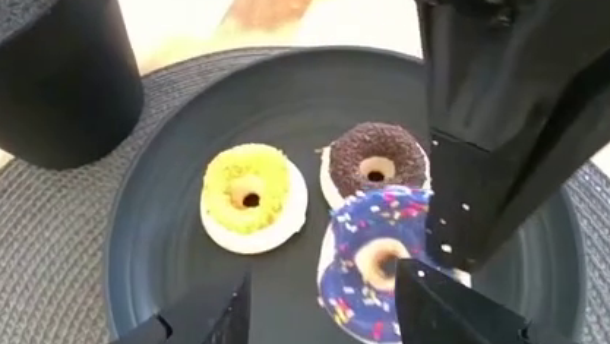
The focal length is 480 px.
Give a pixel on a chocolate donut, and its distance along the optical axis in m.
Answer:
[375, 163], 0.220 m

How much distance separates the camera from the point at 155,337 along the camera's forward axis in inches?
2.53

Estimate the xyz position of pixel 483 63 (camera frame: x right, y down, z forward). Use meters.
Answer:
(0.044, -0.027, 0.123)

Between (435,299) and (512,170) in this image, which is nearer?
(435,299)

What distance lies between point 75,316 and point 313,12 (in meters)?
0.216

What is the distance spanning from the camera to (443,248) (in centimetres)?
14.1

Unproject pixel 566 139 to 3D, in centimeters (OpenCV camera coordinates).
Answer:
(6.4, -0.8, 12.2)

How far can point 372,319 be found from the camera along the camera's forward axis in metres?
0.143

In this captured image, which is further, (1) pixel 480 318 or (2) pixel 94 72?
(2) pixel 94 72

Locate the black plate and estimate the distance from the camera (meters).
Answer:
(149,224), 0.213 meters

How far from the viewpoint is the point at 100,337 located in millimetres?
205

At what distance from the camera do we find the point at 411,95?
24.1cm

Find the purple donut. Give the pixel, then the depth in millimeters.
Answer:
[375,267], 146 millimeters

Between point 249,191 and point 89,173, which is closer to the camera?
point 249,191

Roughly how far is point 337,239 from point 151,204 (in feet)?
0.348

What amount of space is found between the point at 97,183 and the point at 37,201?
0.108 feet

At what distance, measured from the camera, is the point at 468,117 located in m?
0.128

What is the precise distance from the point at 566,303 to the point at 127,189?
18.8cm

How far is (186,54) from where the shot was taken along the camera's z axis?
28.4 cm

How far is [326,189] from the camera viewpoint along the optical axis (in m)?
0.218

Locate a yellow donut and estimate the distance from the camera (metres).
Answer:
(253, 198), 0.219 metres
